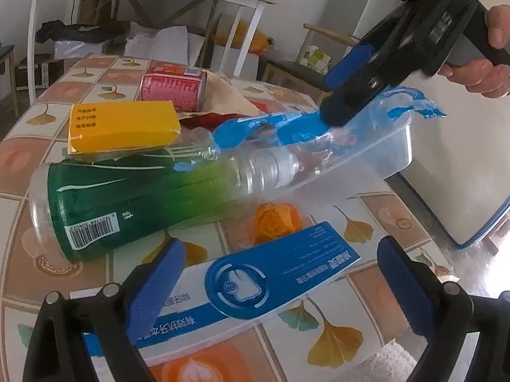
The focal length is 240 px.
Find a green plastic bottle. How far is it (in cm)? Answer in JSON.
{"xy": [131, 199], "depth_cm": 12.1}
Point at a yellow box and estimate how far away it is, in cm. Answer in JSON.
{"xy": [123, 124], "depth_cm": 11.2}
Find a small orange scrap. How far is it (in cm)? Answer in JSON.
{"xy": [277, 218], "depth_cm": 20.1}
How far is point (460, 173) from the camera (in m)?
1.237
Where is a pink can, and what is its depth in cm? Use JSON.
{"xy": [174, 87], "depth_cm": 28.9}
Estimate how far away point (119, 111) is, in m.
0.113
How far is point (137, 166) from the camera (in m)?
0.128
